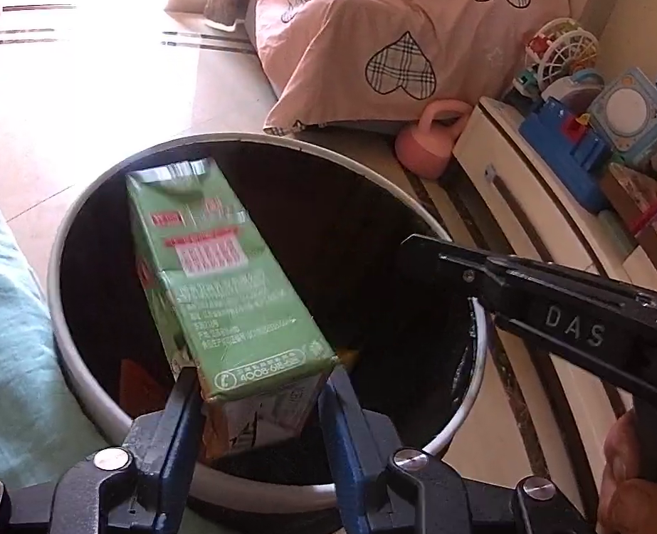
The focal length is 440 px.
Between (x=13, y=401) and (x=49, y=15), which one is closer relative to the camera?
(x=13, y=401)

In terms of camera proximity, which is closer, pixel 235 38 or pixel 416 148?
pixel 416 148

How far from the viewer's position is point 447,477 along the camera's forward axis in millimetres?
74

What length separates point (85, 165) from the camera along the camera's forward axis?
0.936 metres

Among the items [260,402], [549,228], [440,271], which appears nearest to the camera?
[260,402]

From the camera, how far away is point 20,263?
0.601 feet

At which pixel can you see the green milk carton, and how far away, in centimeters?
(224, 298), 10.4 centimeters

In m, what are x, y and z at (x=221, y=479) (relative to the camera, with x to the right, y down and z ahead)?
(-0.031, 0.066, 0.122)

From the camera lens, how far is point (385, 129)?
127.8cm

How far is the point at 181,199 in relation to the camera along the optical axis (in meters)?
0.123

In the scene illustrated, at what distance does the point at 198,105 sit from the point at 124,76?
0.314 m

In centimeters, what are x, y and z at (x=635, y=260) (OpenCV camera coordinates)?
(62.2, -1.3, 72.5)

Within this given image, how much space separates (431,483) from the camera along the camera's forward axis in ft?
0.236

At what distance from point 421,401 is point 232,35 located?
190.7 centimetres

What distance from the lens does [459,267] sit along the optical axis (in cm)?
16.6

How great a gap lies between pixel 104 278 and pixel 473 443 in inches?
29.49

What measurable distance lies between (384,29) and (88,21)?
1.401 meters

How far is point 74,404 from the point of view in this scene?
5.31 inches

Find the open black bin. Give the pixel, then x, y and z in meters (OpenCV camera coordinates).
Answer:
(109, 405), at (-0.068, 0.044, 0.121)
